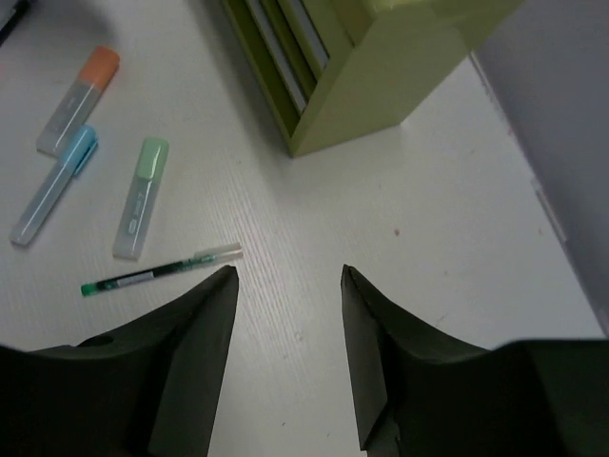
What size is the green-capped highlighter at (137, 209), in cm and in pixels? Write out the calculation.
True size ≈ 12.1 cm
Opposite edges: (124, 258), (158, 138)
Apparent size = √((158 − 124)² + (258 − 138)²) = 125 px
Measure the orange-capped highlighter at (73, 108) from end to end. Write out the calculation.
True size ≈ 11.9 cm
Opposite edges: (46, 152), (111, 49)
Apparent size = √((111 − 46)² + (152 − 49)²) = 122 px
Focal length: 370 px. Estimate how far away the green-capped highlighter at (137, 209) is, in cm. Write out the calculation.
Depth = focal length × true size ÷ apparent size = 370 × 12.1 ÷ 125 = 35.8 cm
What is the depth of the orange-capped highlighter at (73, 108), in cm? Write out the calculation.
Depth = focal length × true size ÷ apparent size = 370 × 11.9 ÷ 122 = 36.1 cm
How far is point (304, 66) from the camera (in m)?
0.34
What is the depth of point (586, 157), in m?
0.44
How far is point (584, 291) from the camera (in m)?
0.47
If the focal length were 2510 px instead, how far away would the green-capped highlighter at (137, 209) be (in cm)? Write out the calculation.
Depth = focal length × true size ÷ apparent size = 2510 × 12.1 ÷ 125 = 243.0 cm
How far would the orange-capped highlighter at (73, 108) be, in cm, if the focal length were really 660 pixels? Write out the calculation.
Depth = focal length × true size ÷ apparent size = 660 × 11.9 ÷ 122 = 64.4 cm
